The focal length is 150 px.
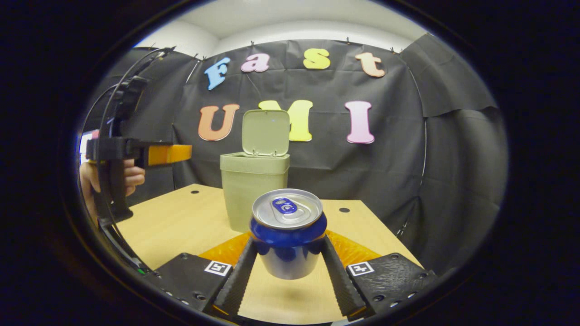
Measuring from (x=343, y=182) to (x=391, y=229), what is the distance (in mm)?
570

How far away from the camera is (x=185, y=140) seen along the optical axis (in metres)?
0.839

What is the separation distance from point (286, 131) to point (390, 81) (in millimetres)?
834

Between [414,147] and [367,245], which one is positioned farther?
[414,147]

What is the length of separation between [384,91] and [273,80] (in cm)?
73.9

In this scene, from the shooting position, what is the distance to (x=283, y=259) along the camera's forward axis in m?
0.097

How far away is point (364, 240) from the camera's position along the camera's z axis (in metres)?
0.398

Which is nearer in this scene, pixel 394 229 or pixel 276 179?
pixel 276 179

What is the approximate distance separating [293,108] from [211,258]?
2.975 ft

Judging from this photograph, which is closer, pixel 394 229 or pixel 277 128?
pixel 277 128

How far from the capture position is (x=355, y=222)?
537 millimetres

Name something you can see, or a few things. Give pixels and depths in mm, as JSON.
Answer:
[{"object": "counter", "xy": [181, 222], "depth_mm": 415}]

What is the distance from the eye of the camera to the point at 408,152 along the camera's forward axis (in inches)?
26.16

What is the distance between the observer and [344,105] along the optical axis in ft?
2.468

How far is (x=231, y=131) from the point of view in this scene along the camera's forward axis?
0.864 meters

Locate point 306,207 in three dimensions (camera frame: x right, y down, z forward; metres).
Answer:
(0.012, 0.037, 0.113)

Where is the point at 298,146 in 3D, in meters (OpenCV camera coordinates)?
(0.043, -0.139, 0.843)

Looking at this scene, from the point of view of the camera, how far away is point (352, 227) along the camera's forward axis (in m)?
0.496
